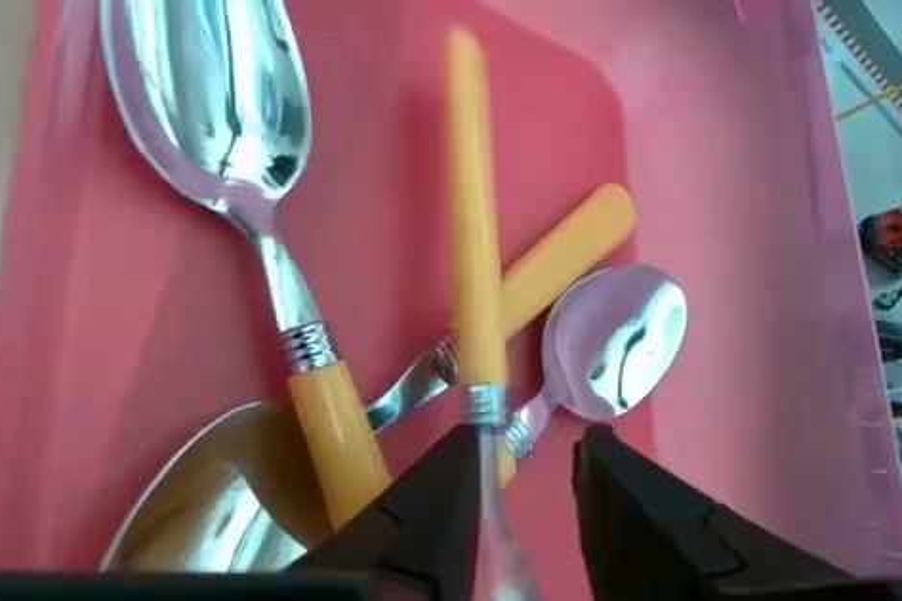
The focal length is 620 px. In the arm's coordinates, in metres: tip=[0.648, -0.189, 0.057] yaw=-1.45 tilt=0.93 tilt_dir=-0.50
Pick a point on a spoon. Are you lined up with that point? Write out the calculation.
Spoon: at (203, 60)
Going straight down, the gripper lands at: (375, 483)
Offset right in the image ≈ -0.058 m
Offset up in the image ≈ 0.081 m
Image right, in the arm's axes = (cos(yaw), sin(yaw)) = (cos(-1.45), sin(-1.45)) = (0.121, -0.993)
Image up, in the arm's axes = (-sin(yaw), cos(yaw)) = (0.993, 0.121)
Move = offset right × image right + offset up × image up = -0.058 × (0.121, -0.993) + 0.081 × (0.993, 0.121) = (0.073, 0.067) m
Goal = tip + move = (0.648, -0.189) + (0.073, 0.067) = (0.721, -0.122) m
Length of the move = √(0.073² + 0.067²) = 0.099 m
Lined up (within 0.02 m)? 0.099 ≥ 0.02, so no
